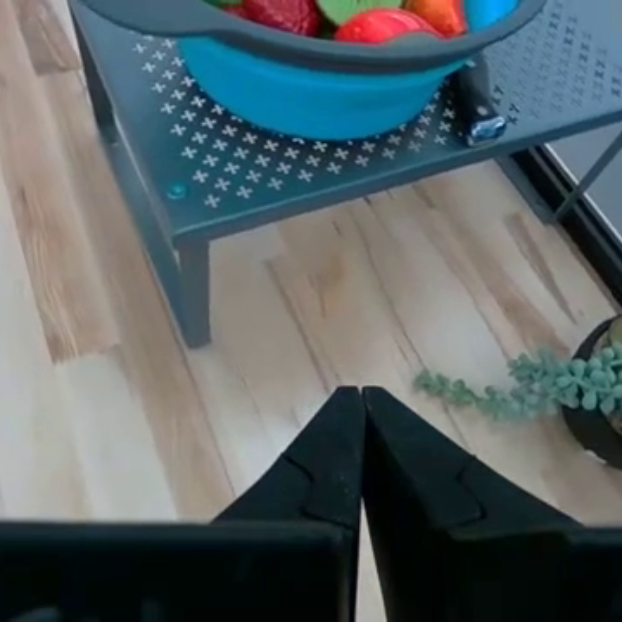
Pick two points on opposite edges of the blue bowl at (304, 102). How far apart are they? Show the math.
Physical size ~ 11.2 cm
Edges: (197, 82), (426, 103)
Size in the image = sqrt((426 - 197)**2 + (103 - 82)**2) = 230 px
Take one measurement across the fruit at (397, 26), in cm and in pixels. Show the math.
Physical size ~ 4.0 cm
Edges: (341, 26), (432, 26)
Size in the image = 432 - 341 = 91 px
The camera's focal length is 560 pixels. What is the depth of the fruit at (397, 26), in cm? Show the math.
Distance from the camera = focal length * physical size / size in the image = 560 * 4.0 / 91 = 24.6 cm
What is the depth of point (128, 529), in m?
0.035
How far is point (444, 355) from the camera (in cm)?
39.7
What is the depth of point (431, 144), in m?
0.299
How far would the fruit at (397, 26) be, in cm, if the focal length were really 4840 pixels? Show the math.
Distance from the camera = focal length * physical size / size in the image = 4840 * 4.0 / 91 = 212.7 cm
